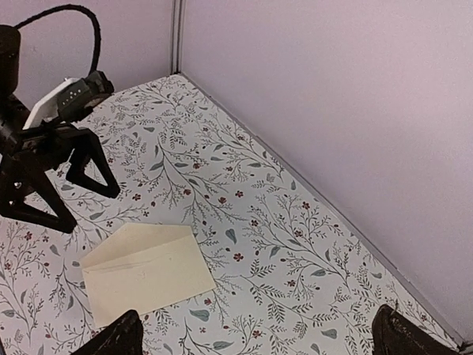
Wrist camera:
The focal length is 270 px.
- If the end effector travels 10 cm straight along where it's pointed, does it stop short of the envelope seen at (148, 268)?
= yes
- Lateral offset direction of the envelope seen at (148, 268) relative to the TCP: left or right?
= left
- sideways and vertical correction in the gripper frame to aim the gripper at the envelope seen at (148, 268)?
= left by 18.0 cm, down by 21.6 cm
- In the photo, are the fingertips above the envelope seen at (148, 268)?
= no
